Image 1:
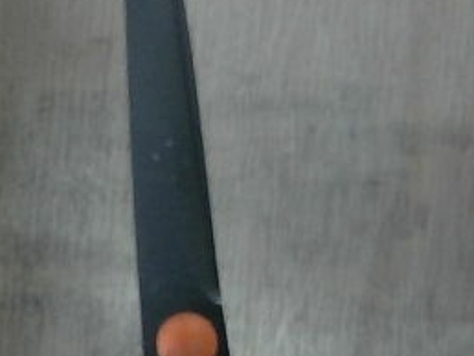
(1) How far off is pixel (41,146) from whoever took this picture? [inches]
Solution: 7.9
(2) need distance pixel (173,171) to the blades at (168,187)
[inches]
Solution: 0.1
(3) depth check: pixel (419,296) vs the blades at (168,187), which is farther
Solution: pixel (419,296)
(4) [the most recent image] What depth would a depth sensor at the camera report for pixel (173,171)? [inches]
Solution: 5.7
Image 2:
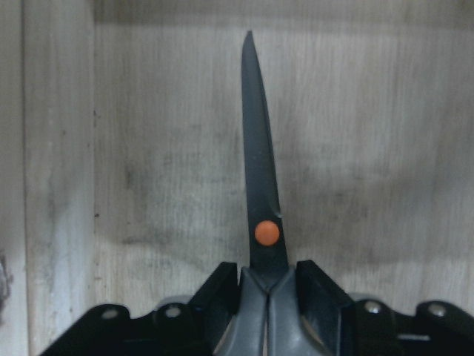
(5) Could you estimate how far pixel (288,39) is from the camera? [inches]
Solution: 6.0
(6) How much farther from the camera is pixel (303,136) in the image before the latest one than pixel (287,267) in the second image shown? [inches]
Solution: 2.5
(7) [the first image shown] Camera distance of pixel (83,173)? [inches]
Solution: 8.0
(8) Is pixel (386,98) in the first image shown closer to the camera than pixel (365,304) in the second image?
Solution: no
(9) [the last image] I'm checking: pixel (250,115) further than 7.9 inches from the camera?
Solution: no
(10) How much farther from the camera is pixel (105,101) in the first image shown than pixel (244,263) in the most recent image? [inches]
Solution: 1.6
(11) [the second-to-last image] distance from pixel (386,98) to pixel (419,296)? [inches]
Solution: 1.9
